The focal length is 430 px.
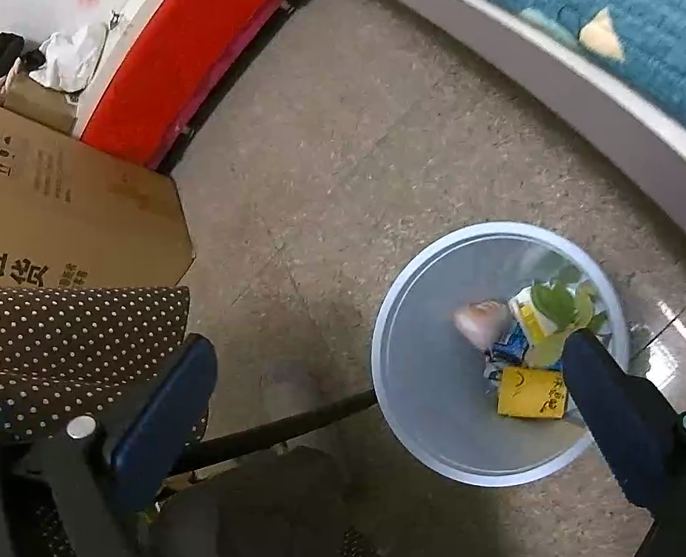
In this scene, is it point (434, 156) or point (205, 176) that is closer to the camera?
point (434, 156)

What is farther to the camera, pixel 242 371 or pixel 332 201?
pixel 242 371

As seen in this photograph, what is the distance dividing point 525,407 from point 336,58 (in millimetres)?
863

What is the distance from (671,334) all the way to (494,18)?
0.481 m

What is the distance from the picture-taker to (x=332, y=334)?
0.822 m

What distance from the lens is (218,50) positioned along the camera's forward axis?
41.90 inches

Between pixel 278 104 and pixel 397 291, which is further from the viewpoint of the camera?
pixel 278 104

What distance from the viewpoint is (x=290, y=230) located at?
932 millimetres

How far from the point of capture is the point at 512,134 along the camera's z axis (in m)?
0.646

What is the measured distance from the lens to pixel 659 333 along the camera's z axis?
18.61 inches

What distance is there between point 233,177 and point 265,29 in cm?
50.6

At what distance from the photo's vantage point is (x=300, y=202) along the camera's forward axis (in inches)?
36.60

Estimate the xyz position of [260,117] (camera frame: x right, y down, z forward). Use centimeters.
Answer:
(-22.6, -42.1, 107.8)

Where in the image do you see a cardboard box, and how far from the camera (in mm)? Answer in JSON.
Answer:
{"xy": [37, 209], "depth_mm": 816}

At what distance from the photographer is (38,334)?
0.299m

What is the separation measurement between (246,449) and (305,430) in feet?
0.335

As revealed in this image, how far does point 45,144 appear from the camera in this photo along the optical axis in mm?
914

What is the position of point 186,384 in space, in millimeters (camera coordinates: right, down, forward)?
(-39, 27, 101)
